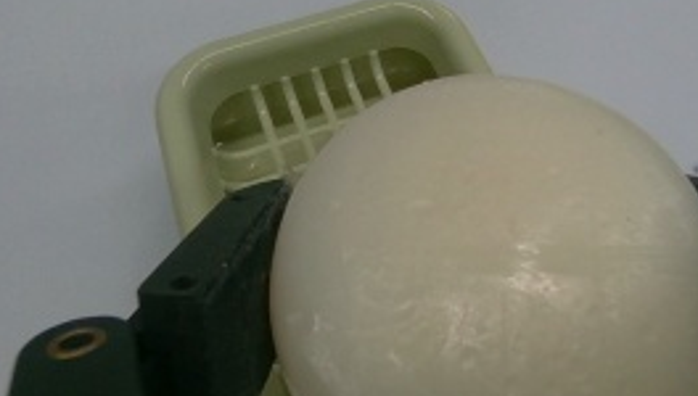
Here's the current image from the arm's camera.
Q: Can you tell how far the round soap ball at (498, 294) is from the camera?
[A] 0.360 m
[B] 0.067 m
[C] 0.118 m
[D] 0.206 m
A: B
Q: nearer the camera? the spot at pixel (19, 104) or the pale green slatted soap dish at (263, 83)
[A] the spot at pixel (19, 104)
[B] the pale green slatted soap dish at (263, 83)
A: B
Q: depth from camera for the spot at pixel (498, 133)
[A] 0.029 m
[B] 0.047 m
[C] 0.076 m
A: C
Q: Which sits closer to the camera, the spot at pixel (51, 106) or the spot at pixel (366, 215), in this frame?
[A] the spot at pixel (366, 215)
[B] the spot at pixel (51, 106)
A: A
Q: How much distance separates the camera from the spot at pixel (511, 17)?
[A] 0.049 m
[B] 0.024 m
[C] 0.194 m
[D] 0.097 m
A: C
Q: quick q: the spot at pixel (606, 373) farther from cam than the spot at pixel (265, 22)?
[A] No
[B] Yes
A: A
